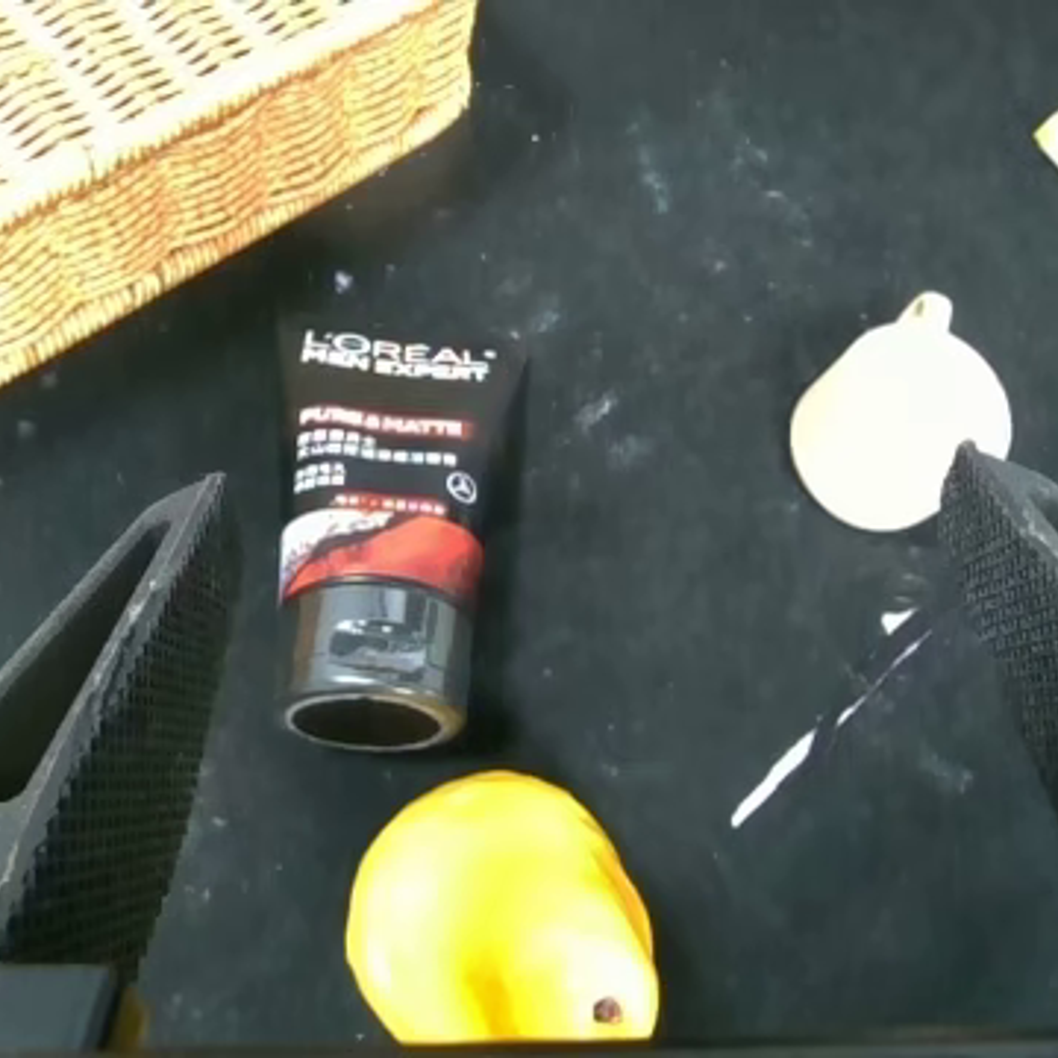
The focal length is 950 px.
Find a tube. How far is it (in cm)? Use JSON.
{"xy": [398, 407], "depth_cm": 26.9}
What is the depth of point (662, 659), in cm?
28.0
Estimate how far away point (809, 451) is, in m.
0.298
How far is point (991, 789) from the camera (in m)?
0.284
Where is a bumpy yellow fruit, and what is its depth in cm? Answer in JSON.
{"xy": [504, 953], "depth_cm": 18.5}
